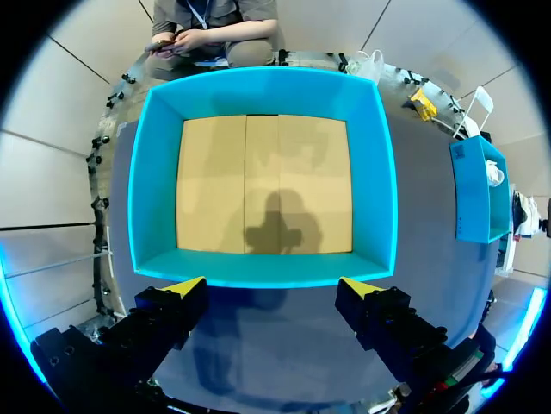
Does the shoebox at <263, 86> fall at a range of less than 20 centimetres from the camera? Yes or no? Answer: no
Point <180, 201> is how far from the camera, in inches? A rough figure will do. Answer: approximately 13 inches
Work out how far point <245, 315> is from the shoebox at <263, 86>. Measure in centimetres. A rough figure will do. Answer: approximately 44 centimetres
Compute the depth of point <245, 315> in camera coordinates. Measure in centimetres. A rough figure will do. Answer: approximately 34 centimetres
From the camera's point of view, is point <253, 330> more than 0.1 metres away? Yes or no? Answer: yes
